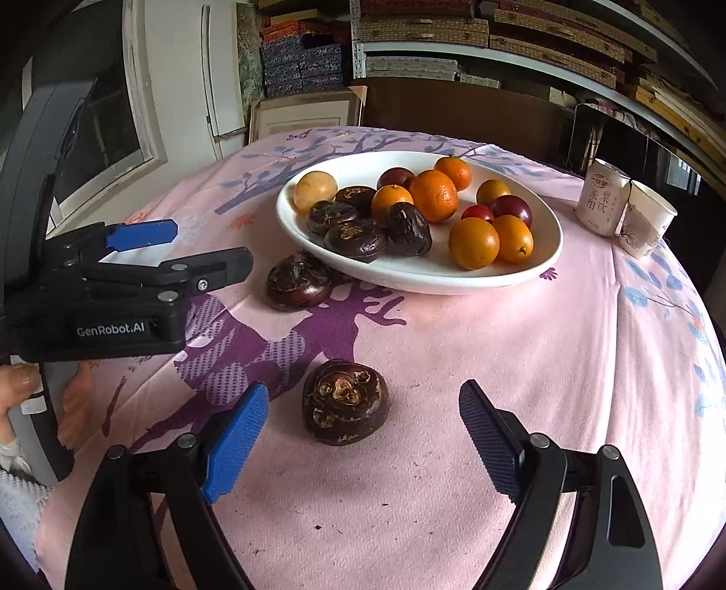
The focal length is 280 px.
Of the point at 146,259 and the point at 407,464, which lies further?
the point at 146,259

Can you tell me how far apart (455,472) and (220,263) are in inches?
5.74

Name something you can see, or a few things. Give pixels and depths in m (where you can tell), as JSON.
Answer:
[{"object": "drink can", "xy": [601, 198]}, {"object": "white oval plate", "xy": [542, 263], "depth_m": 0.154}, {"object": "paper cup", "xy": [647, 218]}]

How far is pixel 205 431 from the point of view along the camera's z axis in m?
0.074

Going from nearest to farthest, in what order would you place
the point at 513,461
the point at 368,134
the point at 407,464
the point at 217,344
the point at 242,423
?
1. the point at 513,461
2. the point at 242,423
3. the point at 407,464
4. the point at 217,344
5. the point at 368,134

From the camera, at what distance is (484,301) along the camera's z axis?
0.597 ft

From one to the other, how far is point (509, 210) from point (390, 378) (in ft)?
0.561

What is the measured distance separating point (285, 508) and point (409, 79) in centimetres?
129.6

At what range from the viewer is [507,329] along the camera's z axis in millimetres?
164

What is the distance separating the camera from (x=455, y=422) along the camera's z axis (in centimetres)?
12.7

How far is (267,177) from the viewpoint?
0.360 m

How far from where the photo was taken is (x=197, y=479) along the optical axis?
5.5cm

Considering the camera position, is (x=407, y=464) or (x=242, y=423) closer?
(x=242, y=423)

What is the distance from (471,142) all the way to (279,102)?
1.106 metres

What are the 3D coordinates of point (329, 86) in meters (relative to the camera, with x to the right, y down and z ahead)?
(-0.175, -1.098, 1.042)

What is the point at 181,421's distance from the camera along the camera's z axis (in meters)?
0.125

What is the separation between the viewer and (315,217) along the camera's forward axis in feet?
0.669

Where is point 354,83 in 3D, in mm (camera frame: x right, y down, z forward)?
(-47, -1000, 937)
